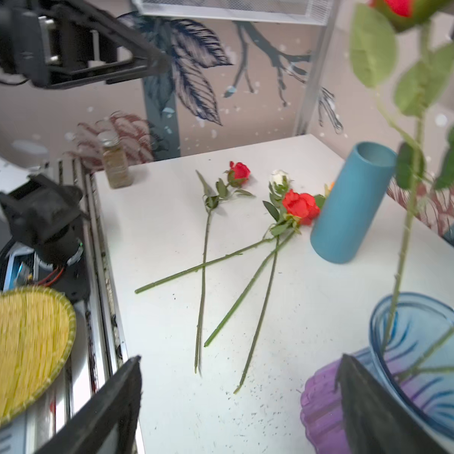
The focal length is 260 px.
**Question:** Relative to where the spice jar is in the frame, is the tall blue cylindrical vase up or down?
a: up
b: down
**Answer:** b: down

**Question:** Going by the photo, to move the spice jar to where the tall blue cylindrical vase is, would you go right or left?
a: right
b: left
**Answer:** a: right

